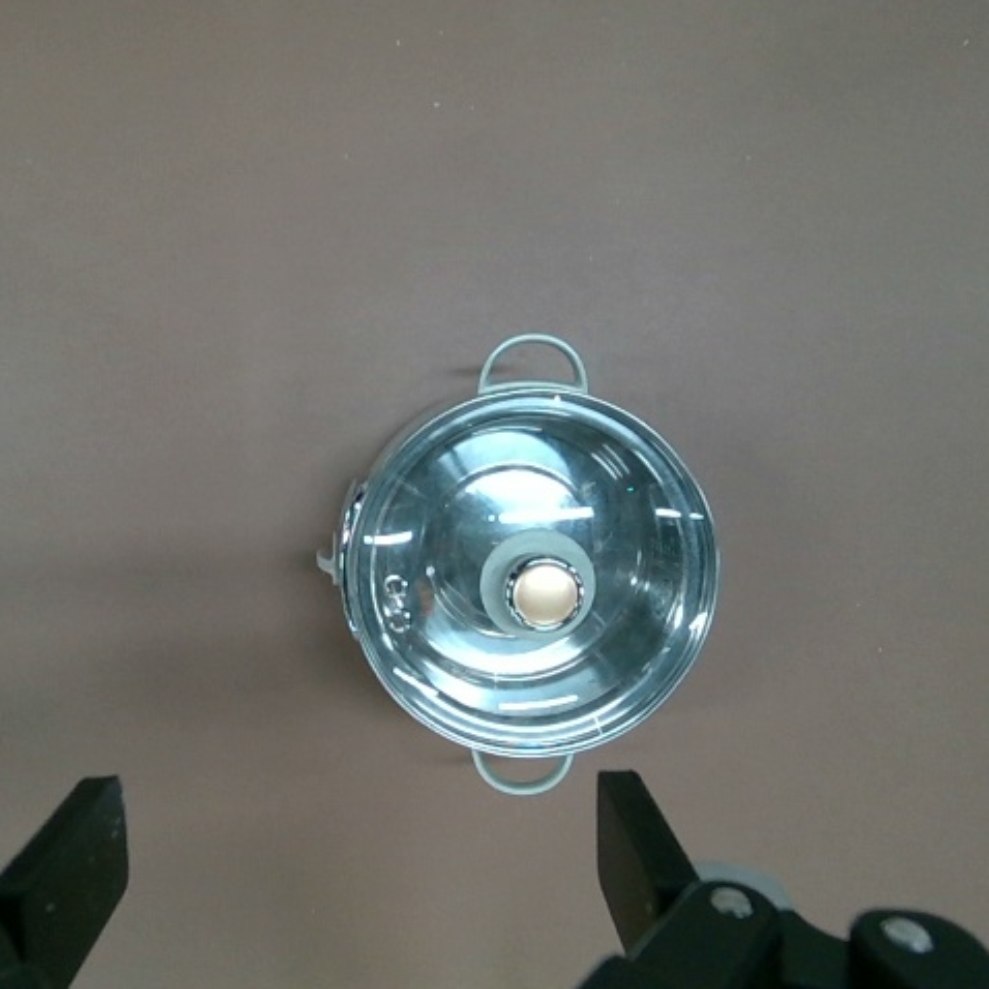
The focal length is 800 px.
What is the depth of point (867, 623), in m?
0.654
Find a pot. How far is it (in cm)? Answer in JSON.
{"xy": [532, 582], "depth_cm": 46.4}
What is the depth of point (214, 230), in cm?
62.3
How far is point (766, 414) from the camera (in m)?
0.639
